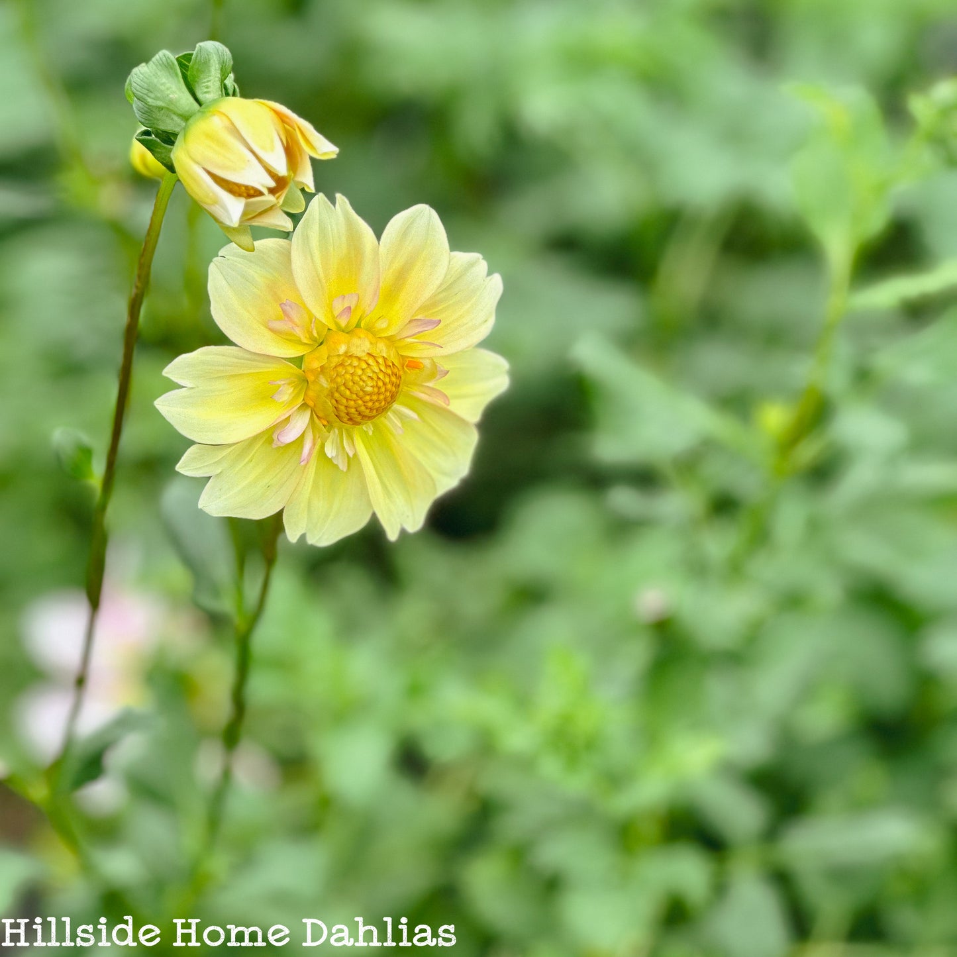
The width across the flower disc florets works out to 2.1 cm.
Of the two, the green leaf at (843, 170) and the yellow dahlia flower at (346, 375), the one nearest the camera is the yellow dahlia flower.
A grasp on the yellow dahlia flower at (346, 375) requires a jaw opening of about 7.4 cm.
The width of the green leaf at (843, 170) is 2.8 cm.
